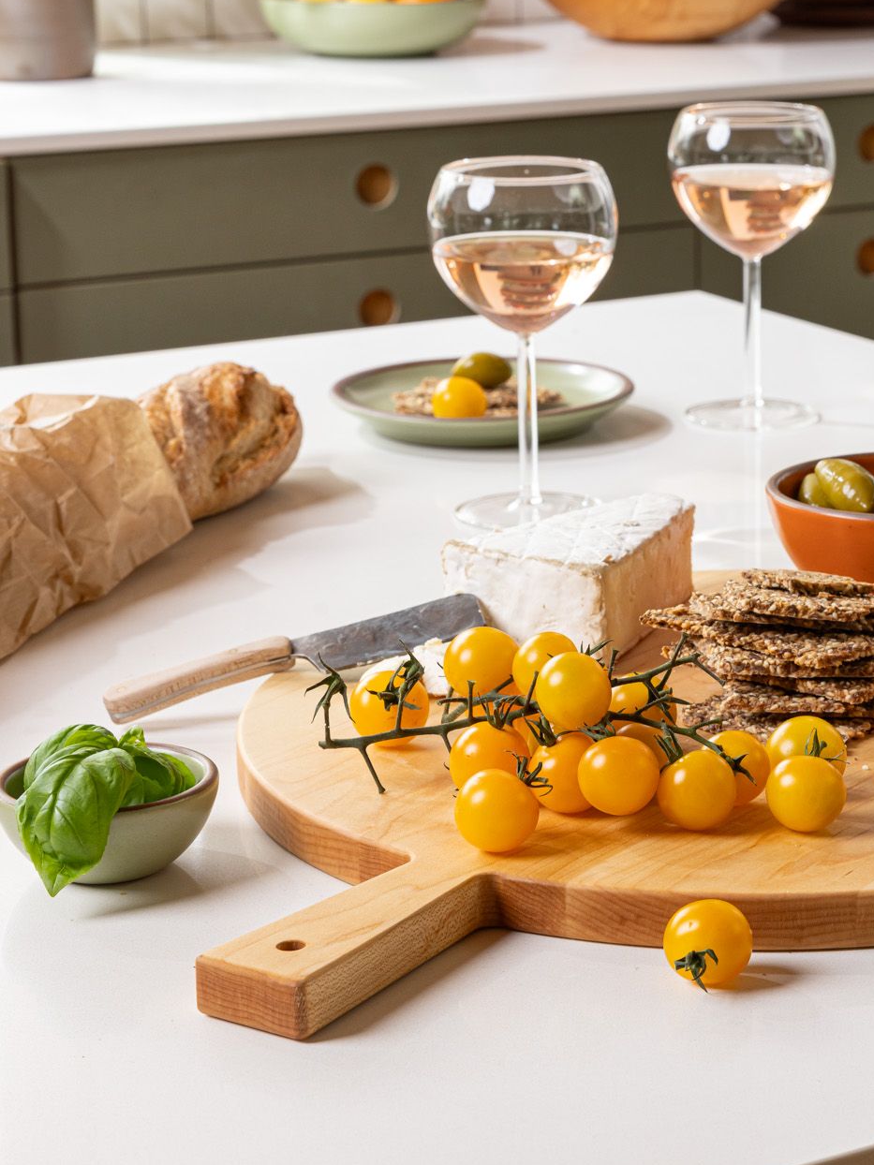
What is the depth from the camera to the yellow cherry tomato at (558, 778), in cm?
80.1
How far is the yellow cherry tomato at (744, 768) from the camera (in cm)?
80.7
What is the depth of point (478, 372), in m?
1.479
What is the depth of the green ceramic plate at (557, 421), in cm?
146.4
